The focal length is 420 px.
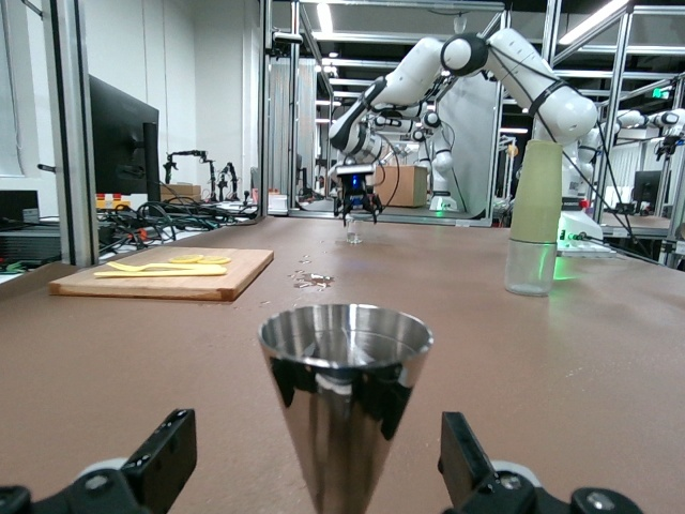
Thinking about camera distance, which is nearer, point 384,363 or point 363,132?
point 384,363

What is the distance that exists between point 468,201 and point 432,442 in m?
2.854

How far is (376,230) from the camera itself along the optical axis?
1493 millimetres

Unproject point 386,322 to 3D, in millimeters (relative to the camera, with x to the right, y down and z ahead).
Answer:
(13, 19, 129)

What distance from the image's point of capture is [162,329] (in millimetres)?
430

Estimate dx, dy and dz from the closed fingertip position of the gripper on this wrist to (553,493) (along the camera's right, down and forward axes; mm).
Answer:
(119, 59, 51)

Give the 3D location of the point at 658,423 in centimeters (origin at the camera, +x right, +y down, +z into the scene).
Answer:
(21.8, 11.3, 28.6)

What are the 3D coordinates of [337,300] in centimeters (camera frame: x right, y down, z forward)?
(-1.2, 5.3, 56.4)

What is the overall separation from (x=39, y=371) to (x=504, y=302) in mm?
537

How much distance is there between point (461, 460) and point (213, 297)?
0.462 metres

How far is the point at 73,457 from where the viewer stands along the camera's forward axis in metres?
0.227

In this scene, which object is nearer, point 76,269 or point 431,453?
point 431,453

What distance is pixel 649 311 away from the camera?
0.571 metres

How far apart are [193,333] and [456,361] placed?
0.260 metres

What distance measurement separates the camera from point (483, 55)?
1.035 m

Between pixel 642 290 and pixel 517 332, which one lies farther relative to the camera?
pixel 642 290

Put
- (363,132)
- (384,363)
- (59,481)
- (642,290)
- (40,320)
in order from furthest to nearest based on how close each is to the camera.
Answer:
1. (363,132)
2. (642,290)
3. (40,320)
4. (59,481)
5. (384,363)

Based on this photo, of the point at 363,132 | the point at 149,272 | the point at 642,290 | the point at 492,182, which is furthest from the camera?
the point at 492,182

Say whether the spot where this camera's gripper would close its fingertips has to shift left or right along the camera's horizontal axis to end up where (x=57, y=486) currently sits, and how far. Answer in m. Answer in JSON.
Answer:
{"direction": "left", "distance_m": 0.134}

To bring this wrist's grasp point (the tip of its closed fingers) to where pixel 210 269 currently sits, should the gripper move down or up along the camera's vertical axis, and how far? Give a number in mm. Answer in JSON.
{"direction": "up", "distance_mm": 51}

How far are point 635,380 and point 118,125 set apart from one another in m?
1.397

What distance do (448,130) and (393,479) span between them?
3.044 metres

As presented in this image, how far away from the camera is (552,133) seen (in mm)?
985

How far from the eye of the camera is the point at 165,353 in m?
0.370

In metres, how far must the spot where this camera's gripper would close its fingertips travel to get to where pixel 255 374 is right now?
0.188

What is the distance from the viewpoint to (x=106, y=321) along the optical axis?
17.52 inches

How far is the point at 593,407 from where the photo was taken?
1.001ft
